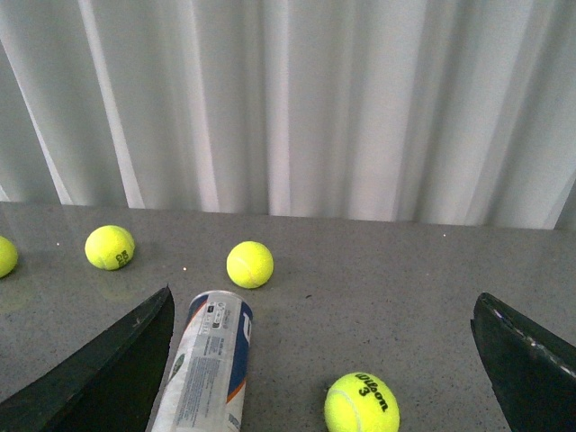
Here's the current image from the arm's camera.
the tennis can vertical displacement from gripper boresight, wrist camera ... 217 millimetres down.
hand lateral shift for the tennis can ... 81 millimetres to the left.
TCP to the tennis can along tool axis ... 142 millimetres.
